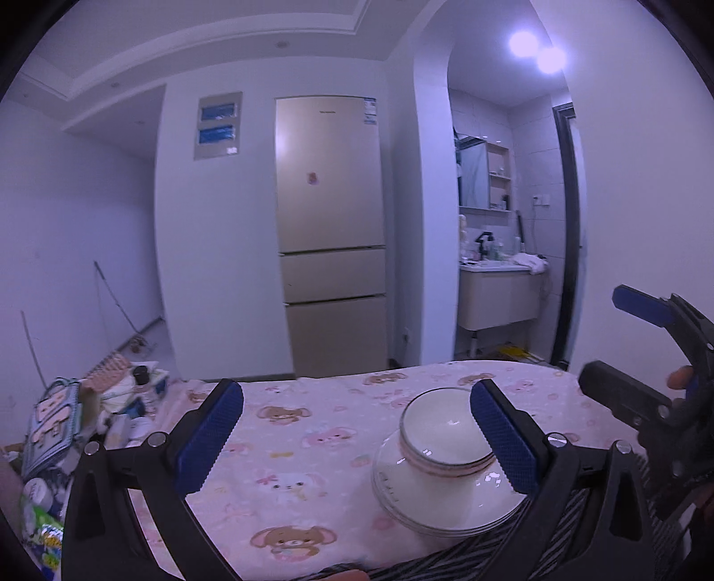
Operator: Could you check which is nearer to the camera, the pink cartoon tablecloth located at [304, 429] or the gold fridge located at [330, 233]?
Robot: The pink cartoon tablecloth.
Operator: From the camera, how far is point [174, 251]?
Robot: Around 5.2 feet.
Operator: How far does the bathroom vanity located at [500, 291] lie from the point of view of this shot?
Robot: Around 5.6 feet.
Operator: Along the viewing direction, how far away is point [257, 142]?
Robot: Around 5.0 feet.
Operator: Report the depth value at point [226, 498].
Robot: Around 0.9 feet.
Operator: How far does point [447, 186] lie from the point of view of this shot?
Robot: Around 4.7 feet.
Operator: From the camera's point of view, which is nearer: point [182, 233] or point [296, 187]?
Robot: Point [296, 187].
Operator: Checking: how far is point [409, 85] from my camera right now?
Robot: Around 4.2 feet.
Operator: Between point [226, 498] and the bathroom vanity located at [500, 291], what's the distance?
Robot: Around 6.1 feet.
